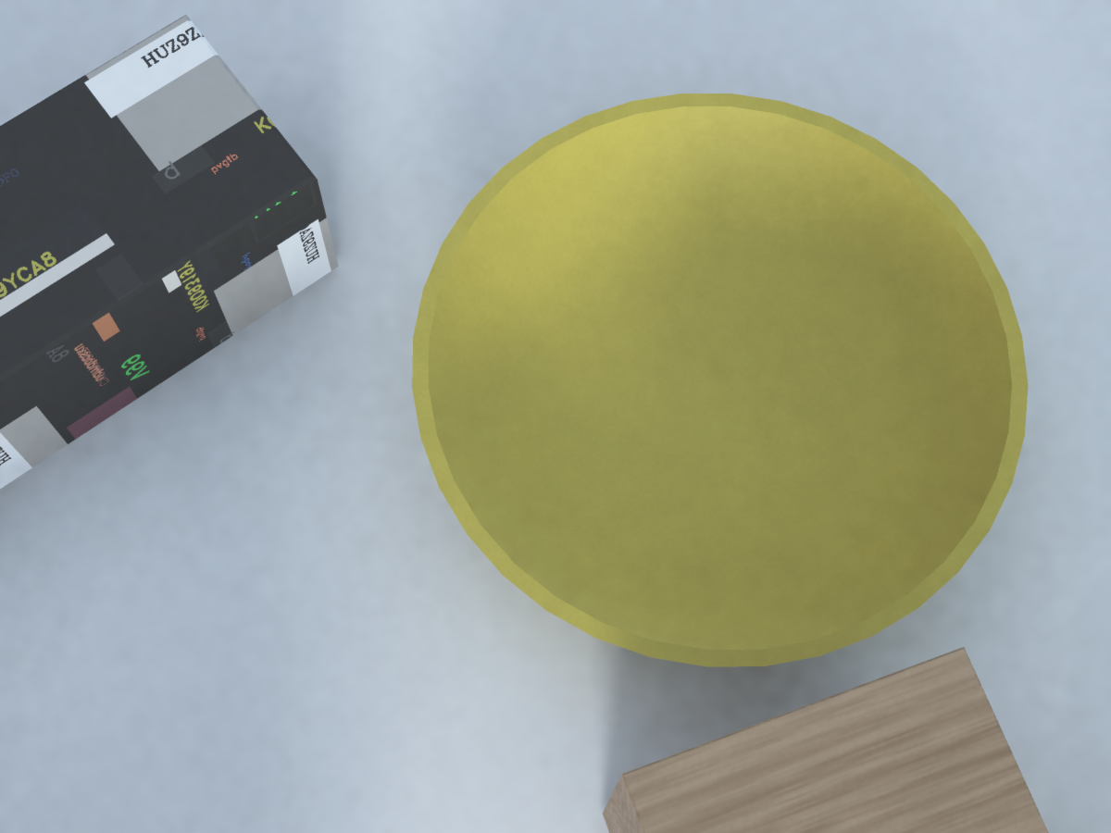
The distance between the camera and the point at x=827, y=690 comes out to 30.1 cm.
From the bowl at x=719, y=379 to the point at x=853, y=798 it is 10.2 cm.
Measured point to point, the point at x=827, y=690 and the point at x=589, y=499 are 5.8 cm apart.
